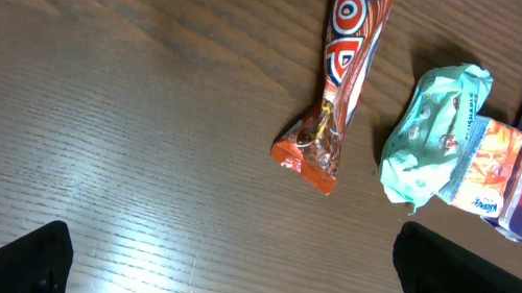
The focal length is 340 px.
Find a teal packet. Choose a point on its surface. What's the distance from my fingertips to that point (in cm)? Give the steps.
Where the fingertips would meet: at (229, 240), depth ≈ 9.5 cm
Teal packet: at (423, 150), depth ≈ 24.1 cm
Ahead = object depth − fingertip depth = 24.1 − 9.5 = 14.6 cm
Right of the fingertips ≈ 13.7 cm
Down from the fingertips ≈ -1.2 cm
Straight-line distance = √(ahead² + right² + down²) = √(14.6² + 13.7² + (-1.2)²) = 20.1 cm
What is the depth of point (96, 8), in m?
0.218
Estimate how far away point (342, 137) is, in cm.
24.1
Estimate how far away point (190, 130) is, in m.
0.245
